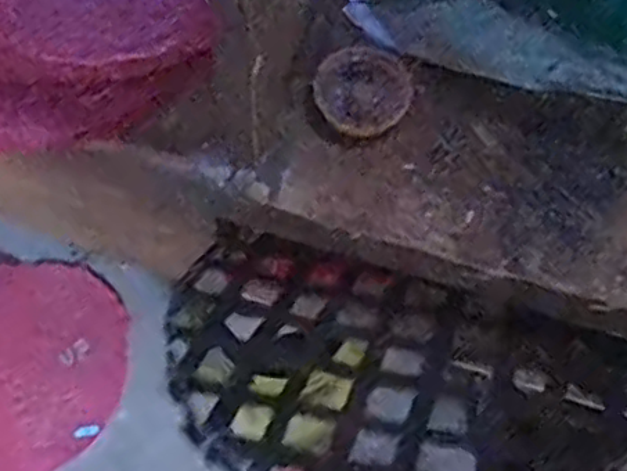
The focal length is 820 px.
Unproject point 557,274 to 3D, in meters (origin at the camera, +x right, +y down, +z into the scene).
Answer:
(0.152, 0.025, 0.508)

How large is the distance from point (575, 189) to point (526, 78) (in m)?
0.089

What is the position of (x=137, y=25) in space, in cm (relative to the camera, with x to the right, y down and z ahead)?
(-11.7, -14.0, 54.6)

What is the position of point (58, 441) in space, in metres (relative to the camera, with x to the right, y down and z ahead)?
(-0.373, 0.301, 1.201)

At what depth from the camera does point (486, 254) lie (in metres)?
0.511

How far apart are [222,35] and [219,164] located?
8.5 cm

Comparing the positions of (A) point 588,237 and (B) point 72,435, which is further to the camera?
(B) point 72,435

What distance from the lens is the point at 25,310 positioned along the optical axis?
4.231 ft

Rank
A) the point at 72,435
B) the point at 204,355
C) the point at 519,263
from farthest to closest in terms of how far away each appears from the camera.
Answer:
the point at 72,435
the point at 204,355
the point at 519,263

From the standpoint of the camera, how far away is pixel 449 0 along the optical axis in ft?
1.930

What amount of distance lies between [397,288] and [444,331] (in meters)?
0.051

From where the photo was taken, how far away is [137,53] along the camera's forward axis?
0.545 metres

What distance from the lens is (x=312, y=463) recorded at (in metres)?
0.505

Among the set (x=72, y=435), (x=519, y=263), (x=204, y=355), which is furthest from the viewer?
(x=72, y=435)

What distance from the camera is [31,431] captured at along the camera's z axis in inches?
47.63

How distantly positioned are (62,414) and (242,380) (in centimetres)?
76.2

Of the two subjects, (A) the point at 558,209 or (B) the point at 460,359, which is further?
(B) the point at 460,359

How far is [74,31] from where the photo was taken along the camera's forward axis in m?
0.546

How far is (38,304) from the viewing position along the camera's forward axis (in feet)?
4.248

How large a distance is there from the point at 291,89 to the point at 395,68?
0.072m

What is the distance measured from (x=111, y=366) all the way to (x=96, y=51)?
788mm

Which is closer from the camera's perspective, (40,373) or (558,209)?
(558,209)

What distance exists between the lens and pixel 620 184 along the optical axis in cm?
53.4
